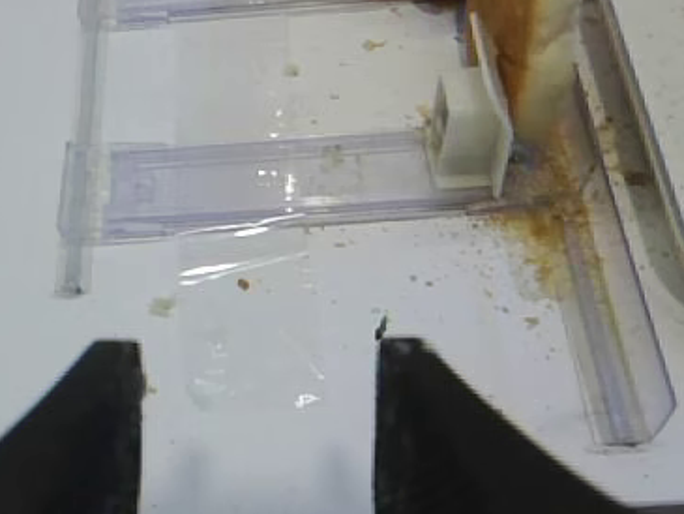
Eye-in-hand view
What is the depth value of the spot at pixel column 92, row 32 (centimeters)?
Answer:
36.3 cm
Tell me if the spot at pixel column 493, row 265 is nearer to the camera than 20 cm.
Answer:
no
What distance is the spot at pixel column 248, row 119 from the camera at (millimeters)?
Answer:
342 mm
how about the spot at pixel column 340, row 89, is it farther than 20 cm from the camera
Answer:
yes
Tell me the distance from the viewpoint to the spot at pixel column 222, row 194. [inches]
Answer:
12.8 in
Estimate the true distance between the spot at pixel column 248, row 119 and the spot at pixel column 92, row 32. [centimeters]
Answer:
8.0 cm
